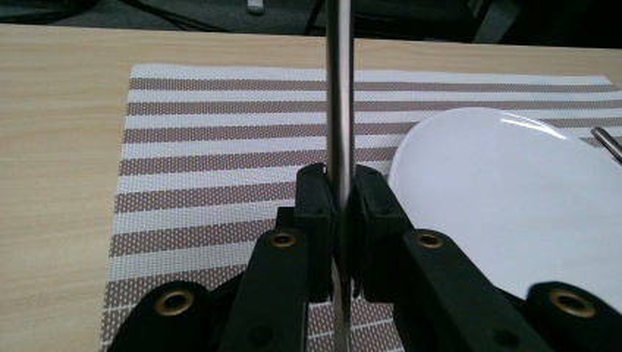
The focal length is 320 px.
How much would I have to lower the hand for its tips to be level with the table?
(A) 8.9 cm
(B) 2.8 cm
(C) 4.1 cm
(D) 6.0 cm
(D) 6.0 cm

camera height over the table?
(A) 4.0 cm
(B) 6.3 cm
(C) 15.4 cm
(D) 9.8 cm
(C) 15.4 cm

